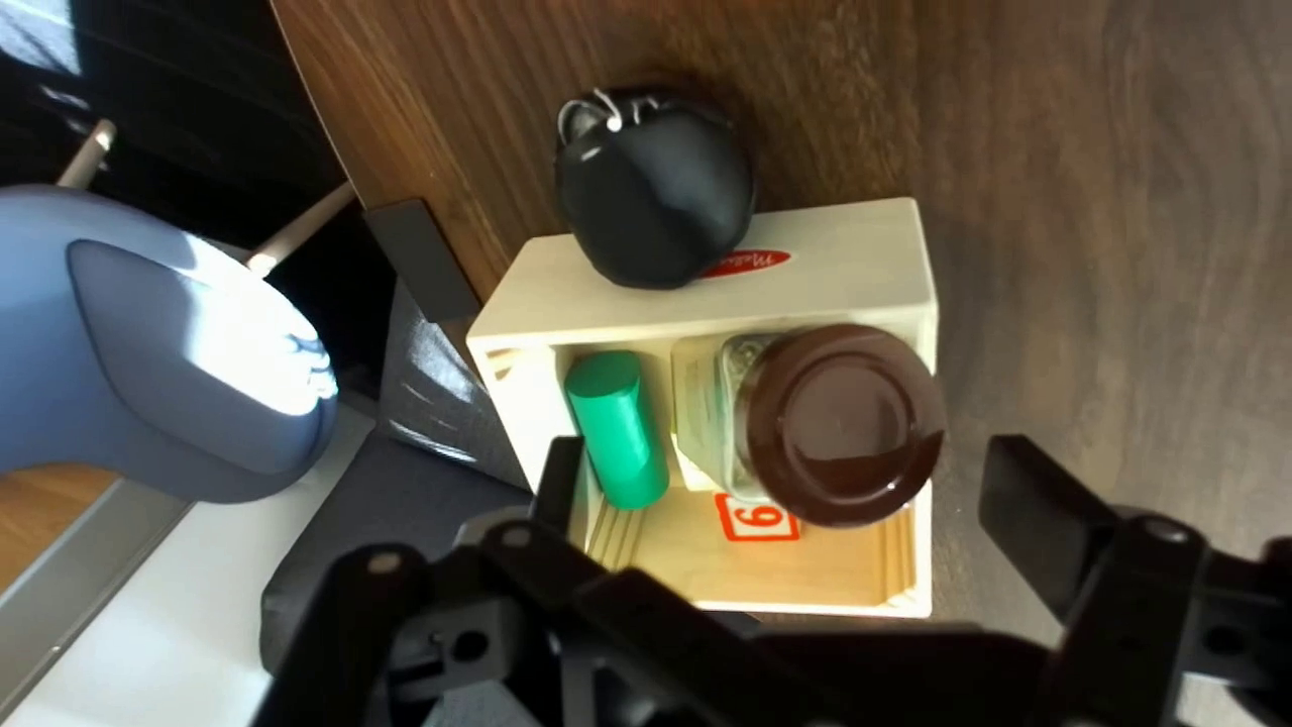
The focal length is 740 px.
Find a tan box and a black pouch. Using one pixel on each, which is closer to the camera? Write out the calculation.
Tan box: pixel (839, 256), depth: about 21.0 cm
Black pouch: pixel (656, 191), depth: about 19.0 cm
Compare the depths: 19.0 < 21.0
Answer: black pouch
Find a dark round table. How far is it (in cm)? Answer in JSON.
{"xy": [1089, 202], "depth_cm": 22.3}
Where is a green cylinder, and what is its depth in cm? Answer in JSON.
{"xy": [618, 430], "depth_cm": 27.6}
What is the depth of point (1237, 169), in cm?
21.0
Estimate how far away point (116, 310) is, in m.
1.323
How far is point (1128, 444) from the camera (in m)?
0.277
